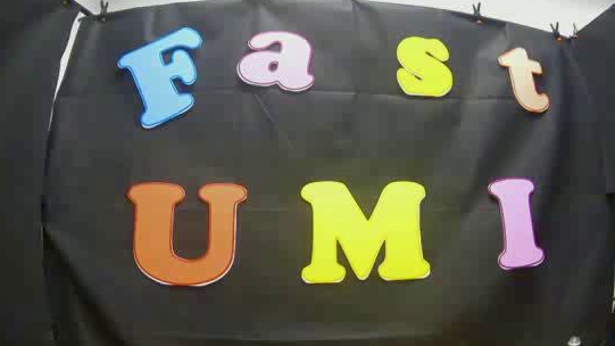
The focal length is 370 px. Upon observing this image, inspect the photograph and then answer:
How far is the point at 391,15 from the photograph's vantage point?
1132mm

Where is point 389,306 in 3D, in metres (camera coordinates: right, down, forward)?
(0.223, 0.399, 0.891)

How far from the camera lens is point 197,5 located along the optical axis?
1097 mm

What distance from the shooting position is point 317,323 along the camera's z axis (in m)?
0.874

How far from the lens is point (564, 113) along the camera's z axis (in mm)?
1039

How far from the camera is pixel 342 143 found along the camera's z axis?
1.001 m

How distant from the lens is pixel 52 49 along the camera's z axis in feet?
3.089

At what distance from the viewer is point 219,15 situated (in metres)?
1.089

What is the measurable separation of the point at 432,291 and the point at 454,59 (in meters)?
0.831

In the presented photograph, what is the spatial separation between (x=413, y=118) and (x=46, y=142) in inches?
44.10

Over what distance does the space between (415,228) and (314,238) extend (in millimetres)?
280

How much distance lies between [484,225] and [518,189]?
178 mm

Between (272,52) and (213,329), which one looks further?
(272,52)

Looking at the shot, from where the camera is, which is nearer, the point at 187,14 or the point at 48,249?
the point at 48,249

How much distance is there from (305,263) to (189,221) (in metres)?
0.332

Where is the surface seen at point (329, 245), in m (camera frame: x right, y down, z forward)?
(0.057, 0.213, 0.930)

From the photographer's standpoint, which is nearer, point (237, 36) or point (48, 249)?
point (48, 249)

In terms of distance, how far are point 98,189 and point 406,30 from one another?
3.666 feet

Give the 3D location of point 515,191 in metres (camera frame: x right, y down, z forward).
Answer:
(0.624, 0.048, 0.964)

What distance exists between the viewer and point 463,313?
2.887ft

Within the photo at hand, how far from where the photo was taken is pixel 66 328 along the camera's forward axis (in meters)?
0.799
